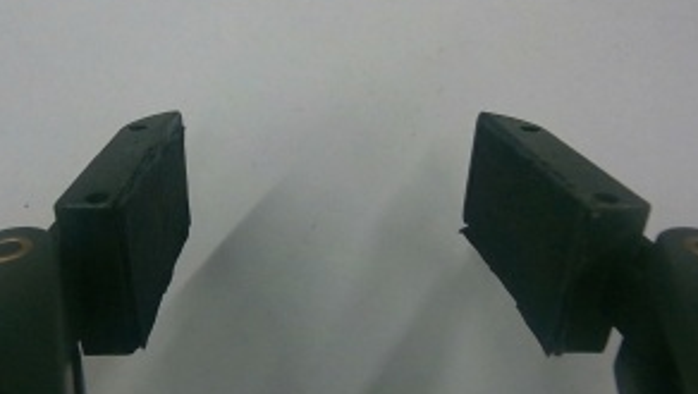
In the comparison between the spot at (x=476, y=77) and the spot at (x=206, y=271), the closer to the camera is the spot at (x=206, y=271).
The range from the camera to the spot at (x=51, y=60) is 134 millimeters.
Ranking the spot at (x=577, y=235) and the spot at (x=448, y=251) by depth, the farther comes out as the spot at (x=448, y=251).
